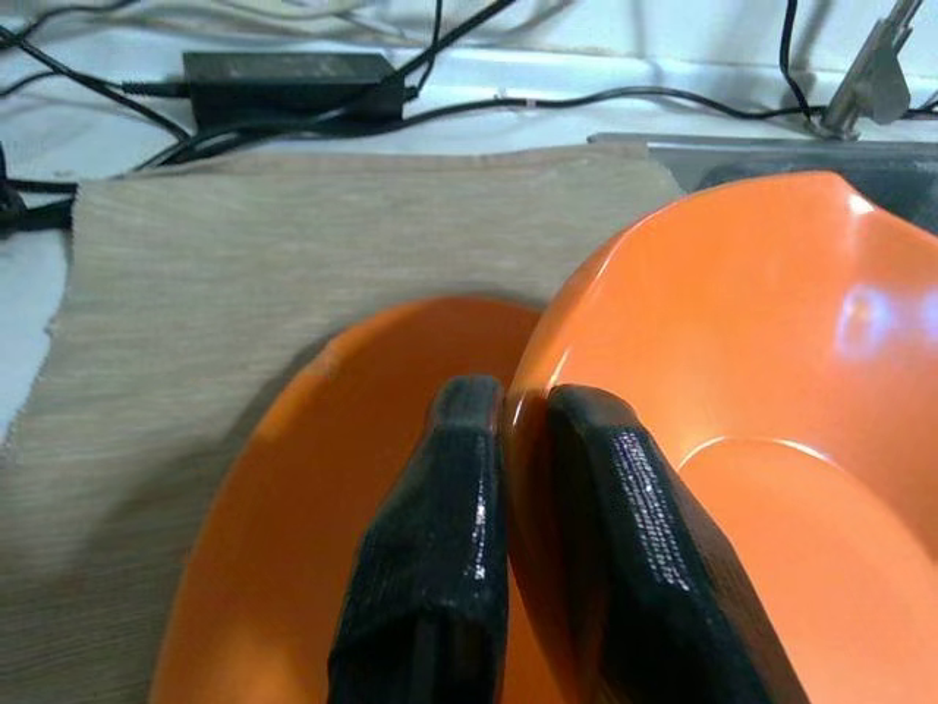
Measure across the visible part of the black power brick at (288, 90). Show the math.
Actual span ≈ 13.7 cm
Endpoints: (179, 90), (405, 90)
Span in pixels = 405 − 179 = 226 px
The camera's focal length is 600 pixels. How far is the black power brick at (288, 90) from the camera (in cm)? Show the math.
Depth = focal length × actual span / span in pixels = 600 × 13.7 / 226 = 36.4 cm
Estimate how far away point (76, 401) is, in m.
0.196
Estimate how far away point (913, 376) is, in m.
0.178
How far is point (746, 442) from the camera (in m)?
0.177
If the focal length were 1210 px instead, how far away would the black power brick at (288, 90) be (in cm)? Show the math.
Depth = focal length × actual span / span in pixels = 1210 × 13.7 / 226 = 73.3 cm
